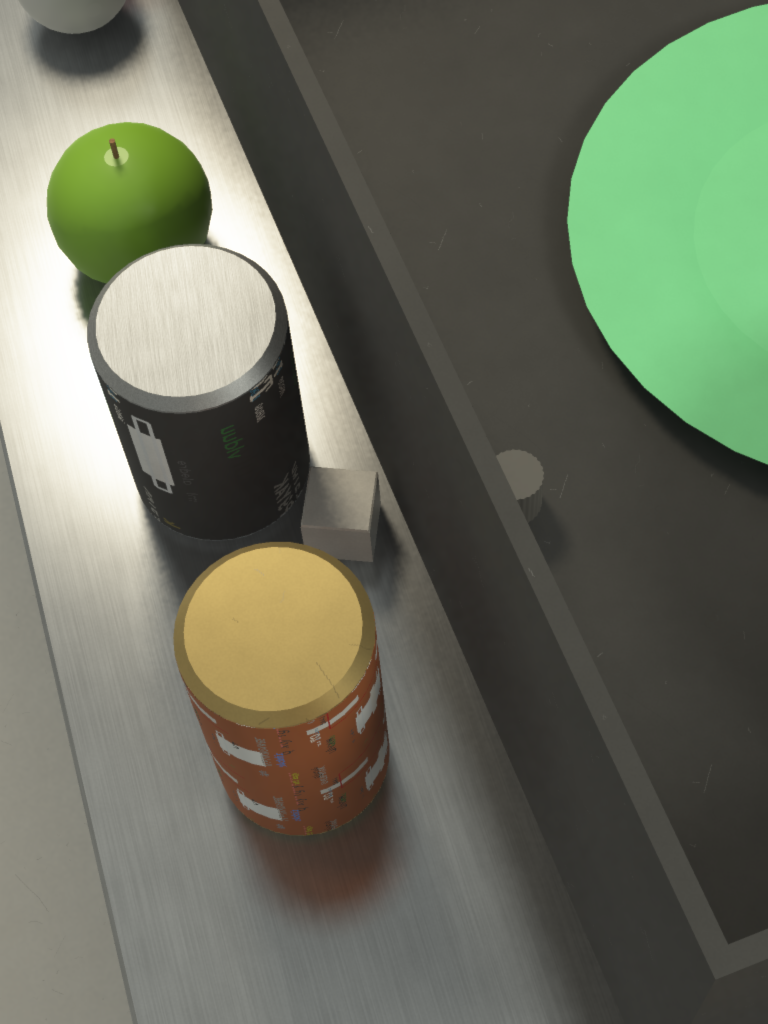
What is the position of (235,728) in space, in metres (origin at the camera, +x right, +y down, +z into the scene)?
(-0.048, 0.069, 0.554)

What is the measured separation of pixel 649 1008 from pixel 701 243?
13.77 inches

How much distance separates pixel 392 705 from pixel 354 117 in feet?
0.963

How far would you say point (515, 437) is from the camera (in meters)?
0.725

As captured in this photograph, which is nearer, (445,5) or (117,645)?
(117,645)

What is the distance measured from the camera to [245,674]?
55.1cm

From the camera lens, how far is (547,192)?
78.4 cm

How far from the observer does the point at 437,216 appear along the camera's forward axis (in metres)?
0.780

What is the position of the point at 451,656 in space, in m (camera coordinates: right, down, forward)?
(0.027, 0.057, 0.683)

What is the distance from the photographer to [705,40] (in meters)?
0.803

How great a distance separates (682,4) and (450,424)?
1.252ft

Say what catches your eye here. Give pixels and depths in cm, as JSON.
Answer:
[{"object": "cube", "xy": [342, 512], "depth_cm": 68.4}]

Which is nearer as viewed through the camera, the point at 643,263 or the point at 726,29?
the point at 643,263

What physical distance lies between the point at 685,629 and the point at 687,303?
5.90 inches

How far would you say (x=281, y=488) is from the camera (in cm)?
69.3

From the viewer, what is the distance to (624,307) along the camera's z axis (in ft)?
2.418

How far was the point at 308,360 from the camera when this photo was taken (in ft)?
2.463

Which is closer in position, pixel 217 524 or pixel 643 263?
pixel 217 524
